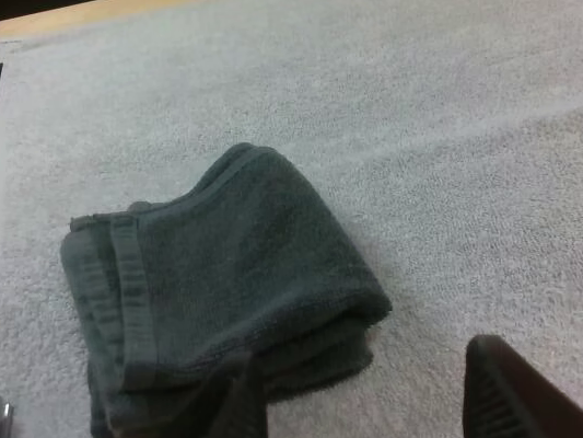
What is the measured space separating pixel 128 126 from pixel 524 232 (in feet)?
1.003

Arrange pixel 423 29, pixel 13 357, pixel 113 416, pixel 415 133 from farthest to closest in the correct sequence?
pixel 423 29, pixel 415 133, pixel 13 357, pixel 113 416

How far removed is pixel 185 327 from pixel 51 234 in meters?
0.162

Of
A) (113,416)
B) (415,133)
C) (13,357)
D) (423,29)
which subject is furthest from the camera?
(423,29)

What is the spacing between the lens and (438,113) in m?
0.475

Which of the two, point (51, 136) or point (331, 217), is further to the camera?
point (51, 136)

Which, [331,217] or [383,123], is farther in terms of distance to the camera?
[383,123]

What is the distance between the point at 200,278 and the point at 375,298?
10.0 centimetres

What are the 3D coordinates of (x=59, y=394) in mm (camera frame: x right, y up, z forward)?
(-126, -96, 370)

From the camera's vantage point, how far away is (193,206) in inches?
16.06

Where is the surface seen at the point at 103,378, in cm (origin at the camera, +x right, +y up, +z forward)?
(-9.0, -7.6, 32.4)

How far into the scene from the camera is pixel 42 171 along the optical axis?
50.3 cm

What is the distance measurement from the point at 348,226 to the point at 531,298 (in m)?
0.119

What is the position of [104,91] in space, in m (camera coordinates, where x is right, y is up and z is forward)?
(-0.153, 0.104, 0.561)

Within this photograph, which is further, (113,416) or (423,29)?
(423,29)

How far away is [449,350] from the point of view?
34.5 centimetres

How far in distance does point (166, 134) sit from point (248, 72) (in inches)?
3.49

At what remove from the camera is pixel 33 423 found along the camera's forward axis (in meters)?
0.360

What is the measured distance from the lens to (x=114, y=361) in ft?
1.062

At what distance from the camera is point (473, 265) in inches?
14.97

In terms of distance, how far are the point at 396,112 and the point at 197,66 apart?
0.594ft

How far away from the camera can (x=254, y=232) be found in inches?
14.64

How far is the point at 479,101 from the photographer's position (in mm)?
476
